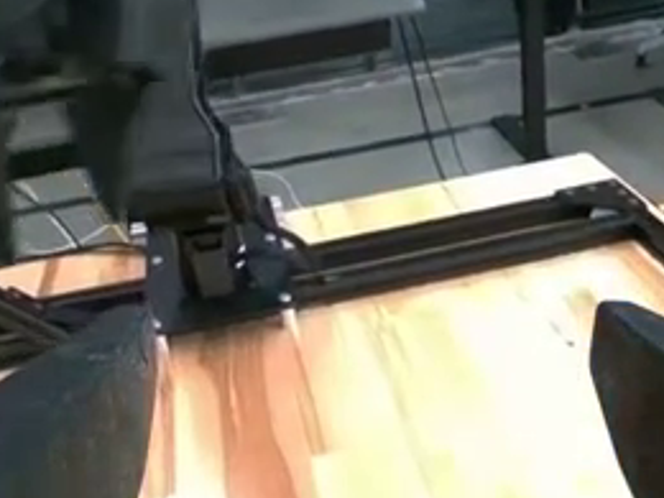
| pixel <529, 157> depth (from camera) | 289.7 cm |
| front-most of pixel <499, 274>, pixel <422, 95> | pixel <499, 274> |
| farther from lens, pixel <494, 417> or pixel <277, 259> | pixel <277, 259> |
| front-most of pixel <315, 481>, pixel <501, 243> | pixel <315, 481> |
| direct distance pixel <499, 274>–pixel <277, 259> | 18.9 cm |
